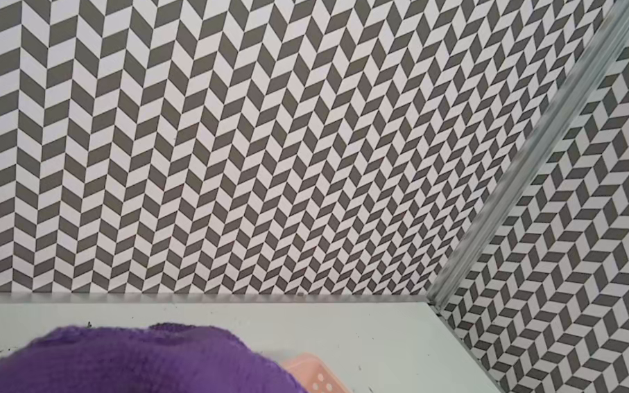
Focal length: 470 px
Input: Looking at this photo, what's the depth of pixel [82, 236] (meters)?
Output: Close to 0.565 meters.
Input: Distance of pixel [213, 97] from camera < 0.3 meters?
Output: no
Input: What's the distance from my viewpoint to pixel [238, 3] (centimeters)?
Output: 51.8 centimeters.
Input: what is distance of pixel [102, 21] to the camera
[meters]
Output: I'd estimate 0.454 meters.
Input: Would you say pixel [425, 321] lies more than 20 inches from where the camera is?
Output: yes
